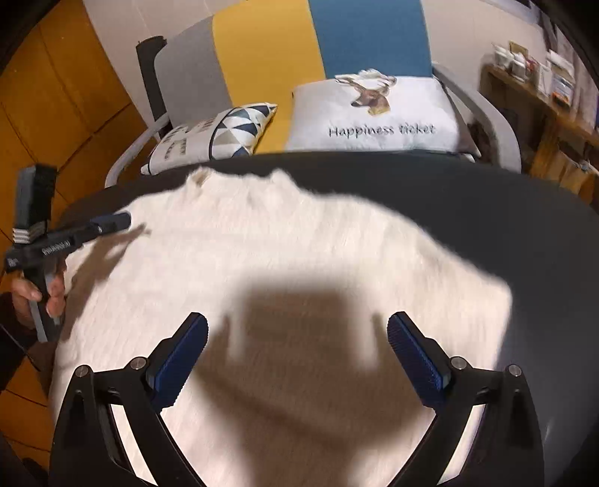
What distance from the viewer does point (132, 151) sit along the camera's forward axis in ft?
2.461

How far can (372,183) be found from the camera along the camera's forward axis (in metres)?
0.171

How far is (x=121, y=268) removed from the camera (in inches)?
8.43

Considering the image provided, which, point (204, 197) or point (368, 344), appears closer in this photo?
point (368, 344)

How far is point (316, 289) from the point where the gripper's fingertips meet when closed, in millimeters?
19

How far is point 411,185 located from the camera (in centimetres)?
15.9

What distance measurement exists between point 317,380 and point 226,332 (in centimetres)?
6.6

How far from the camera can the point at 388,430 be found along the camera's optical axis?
8.5 centimetres

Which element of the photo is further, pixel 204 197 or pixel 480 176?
pixel 204 197

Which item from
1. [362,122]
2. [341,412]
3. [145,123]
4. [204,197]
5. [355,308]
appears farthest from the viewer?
[145,123]

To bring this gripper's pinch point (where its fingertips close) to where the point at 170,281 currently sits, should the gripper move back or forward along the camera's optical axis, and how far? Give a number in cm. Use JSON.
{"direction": "forward", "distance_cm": 4.4}

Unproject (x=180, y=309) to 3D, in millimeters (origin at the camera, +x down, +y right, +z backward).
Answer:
(45, -88, -156)

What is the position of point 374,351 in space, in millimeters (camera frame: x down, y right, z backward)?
(56, 43, -112)

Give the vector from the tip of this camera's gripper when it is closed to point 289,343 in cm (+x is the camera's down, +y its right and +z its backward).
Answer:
(1.9, -0.5, 0.0)

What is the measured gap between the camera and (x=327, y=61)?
0.468 m

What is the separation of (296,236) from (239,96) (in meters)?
0.791

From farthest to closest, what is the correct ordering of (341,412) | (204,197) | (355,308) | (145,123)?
(145,123), (204,197), (355,308), (341,412)

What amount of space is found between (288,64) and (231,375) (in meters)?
0.810

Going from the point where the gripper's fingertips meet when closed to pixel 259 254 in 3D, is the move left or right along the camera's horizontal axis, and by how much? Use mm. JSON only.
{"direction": "left", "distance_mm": 26}

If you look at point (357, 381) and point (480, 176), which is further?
point (480, 176)

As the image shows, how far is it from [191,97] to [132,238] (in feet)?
2.539

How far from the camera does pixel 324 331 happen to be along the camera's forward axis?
127 millimetres

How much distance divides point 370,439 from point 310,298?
93 millimetres

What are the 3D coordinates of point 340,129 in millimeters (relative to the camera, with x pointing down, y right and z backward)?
(-277, 103, -468)

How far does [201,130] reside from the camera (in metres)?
0.598

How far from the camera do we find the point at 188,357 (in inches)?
3.25

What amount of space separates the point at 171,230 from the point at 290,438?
208 mm
